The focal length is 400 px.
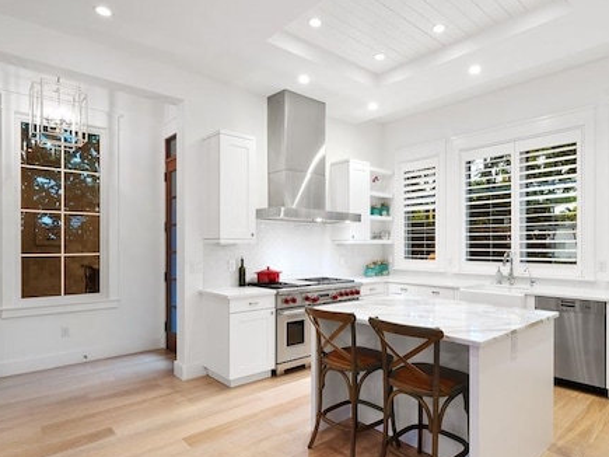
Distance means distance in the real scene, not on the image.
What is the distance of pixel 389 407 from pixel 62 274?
4355 millimetres

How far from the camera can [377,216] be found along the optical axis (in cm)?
579

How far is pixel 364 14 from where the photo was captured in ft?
11.4

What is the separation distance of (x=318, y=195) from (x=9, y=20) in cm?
314

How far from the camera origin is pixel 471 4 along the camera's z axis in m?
3.21

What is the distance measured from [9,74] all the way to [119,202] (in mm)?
1643

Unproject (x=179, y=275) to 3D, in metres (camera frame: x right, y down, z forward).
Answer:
(-1.28, 0.51, 4.48)

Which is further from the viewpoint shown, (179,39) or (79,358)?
(79,358)

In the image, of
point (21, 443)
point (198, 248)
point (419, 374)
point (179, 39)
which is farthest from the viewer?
point (198, 248)

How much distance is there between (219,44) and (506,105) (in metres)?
3.27

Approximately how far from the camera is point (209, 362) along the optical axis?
4370mm

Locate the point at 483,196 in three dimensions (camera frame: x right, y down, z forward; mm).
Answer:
(2284, -399, 4862)

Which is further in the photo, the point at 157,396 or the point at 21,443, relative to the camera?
the point at 157,396

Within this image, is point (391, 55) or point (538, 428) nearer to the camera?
point (538, 428)

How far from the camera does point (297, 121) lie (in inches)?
195

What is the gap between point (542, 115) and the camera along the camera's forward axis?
4.25 m

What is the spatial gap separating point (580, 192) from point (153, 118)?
531 cm

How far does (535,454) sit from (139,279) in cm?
489

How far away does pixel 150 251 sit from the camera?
18.7 feet

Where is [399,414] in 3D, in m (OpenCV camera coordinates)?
(0.67, 1.30, 2.69)

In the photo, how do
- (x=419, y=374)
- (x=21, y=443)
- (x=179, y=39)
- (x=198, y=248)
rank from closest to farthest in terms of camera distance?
1. (x=419, y=374)
2. (x=21, y=443)
3. (x=179, y=39)
4. (x=198, y=248)

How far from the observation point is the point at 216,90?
15.6 feet

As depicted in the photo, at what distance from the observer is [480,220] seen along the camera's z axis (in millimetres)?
4879
